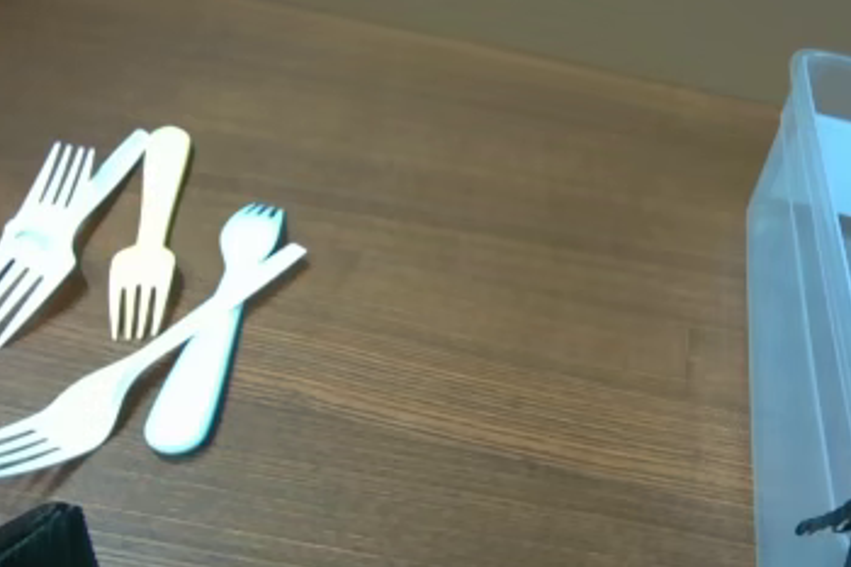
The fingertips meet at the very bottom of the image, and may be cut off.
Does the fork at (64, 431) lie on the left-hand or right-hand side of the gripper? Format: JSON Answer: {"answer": "left"}
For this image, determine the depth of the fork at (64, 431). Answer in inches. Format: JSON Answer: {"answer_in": 11.0}
